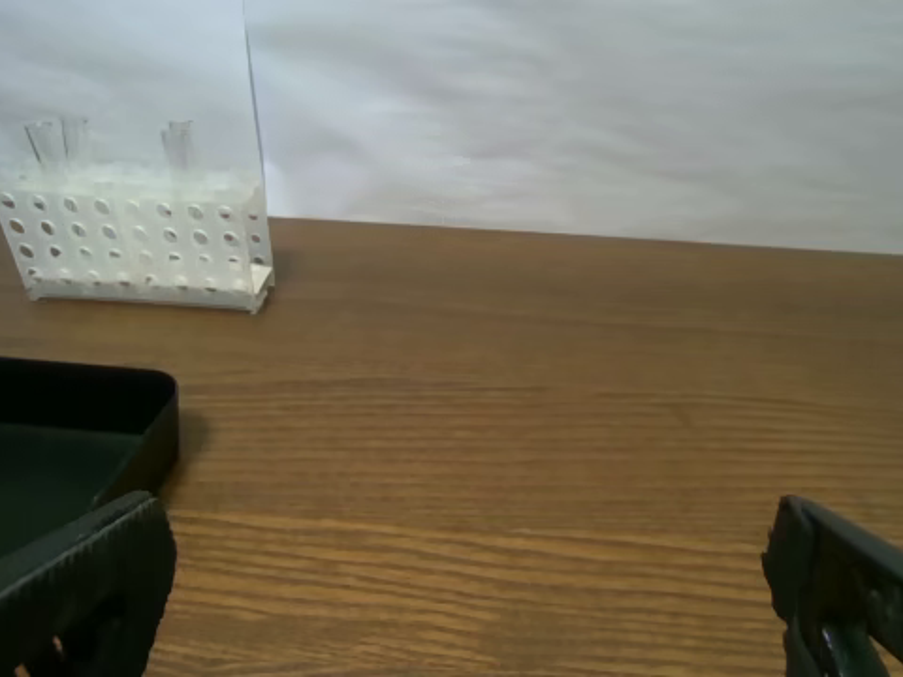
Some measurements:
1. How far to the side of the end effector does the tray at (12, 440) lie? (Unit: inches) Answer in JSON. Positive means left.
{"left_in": 10.0}
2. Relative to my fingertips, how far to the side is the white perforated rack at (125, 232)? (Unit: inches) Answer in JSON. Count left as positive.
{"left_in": 9.9}
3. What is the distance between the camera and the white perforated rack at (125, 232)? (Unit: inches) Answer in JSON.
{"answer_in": 17.2}
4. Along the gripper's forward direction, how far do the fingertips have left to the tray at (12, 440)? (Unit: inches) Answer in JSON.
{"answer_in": 7.6}
